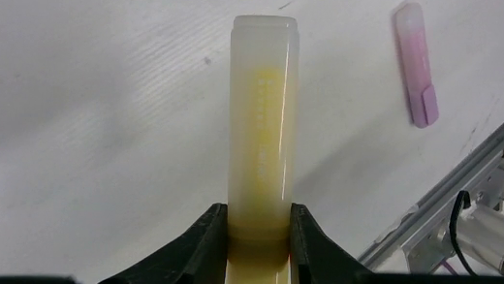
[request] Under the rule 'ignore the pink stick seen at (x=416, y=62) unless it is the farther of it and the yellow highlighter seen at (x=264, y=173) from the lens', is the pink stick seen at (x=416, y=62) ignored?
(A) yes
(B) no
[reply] B
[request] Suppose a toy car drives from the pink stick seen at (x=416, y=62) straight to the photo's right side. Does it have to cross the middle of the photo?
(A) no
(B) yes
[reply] A
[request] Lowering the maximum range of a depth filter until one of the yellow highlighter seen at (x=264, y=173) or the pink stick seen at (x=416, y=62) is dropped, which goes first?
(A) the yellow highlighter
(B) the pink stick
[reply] B
